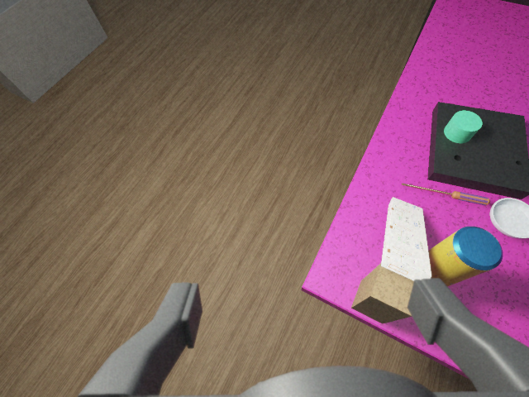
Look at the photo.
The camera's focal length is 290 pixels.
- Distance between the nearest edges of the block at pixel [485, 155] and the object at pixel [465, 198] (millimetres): 16
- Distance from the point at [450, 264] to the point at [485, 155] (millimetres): 275
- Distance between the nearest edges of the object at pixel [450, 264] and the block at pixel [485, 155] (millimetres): 144
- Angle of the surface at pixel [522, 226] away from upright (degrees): 90
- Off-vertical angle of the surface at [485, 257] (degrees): 90
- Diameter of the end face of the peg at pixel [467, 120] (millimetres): 47
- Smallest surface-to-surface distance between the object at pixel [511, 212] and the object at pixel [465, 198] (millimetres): 5
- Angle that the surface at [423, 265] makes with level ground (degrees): 38
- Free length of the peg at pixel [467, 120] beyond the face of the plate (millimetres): 33
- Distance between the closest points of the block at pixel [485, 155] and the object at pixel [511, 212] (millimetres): 12
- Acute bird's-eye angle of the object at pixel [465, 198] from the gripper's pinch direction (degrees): 17
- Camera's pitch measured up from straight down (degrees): 27
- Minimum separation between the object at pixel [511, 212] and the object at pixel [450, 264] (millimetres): 110
